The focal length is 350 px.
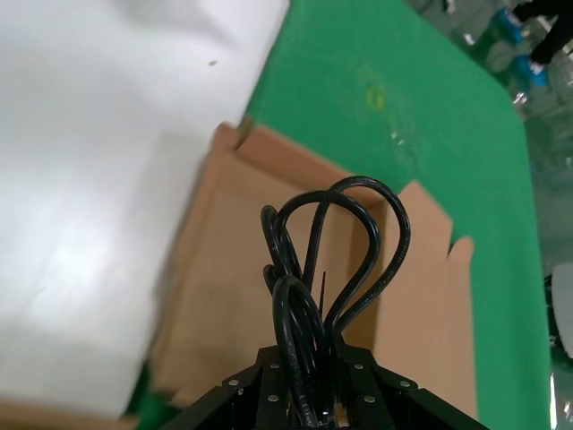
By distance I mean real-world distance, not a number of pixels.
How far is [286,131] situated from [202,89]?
10.9cm

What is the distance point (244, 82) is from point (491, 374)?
1.680 feet

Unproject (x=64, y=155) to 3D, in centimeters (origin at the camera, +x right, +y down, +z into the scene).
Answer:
(-19.4, -5.4, 30.2)

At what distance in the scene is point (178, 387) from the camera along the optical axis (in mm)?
280

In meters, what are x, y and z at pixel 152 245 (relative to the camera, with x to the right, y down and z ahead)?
(-0.122, 0.026, 0.315)

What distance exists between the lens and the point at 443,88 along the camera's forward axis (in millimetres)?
662

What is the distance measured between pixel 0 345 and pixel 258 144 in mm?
263

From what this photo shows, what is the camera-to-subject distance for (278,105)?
43.6 cm

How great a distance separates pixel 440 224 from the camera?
1.593ft

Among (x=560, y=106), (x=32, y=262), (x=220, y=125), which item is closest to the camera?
(x=32, y=262)

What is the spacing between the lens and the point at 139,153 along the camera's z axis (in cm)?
33.5

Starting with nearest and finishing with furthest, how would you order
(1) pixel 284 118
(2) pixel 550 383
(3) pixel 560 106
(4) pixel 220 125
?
1. (4) pixel 220 125
2. (1) pixel 284 118
3. (2) pixel 550 383
4. (3) pixel 560 106

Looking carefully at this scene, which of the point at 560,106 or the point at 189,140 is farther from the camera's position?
the point at 560,106

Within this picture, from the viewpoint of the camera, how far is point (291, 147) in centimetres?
35.5

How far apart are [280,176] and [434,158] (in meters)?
0.310

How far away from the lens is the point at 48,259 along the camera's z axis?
273 mm

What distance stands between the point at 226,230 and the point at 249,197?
1.82 inches

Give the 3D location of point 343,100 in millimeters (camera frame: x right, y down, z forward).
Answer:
(79, -167, 502)

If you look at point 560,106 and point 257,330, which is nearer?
point 257,330

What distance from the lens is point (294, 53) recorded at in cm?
48.1

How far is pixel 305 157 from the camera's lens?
1.196 feet

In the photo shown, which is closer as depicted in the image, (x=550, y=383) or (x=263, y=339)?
(x=263, y=339)

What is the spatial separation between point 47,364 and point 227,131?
0.239 meters
